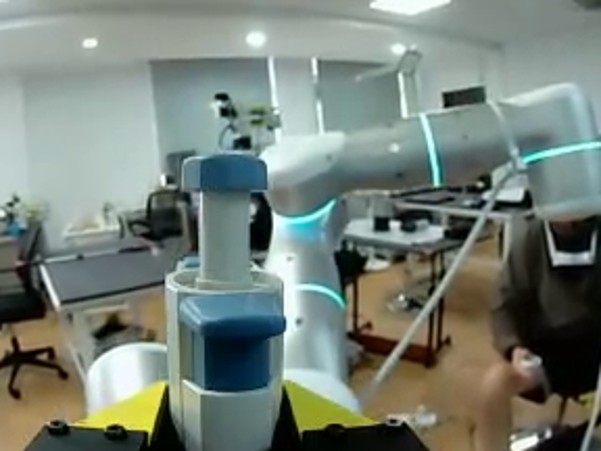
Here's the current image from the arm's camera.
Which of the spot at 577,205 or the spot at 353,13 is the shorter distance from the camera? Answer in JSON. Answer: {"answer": "spot at 577,205"}
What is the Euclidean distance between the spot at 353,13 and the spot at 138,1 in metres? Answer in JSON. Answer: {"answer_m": 2.27}
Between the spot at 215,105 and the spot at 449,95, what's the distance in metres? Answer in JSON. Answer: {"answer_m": 5.18}
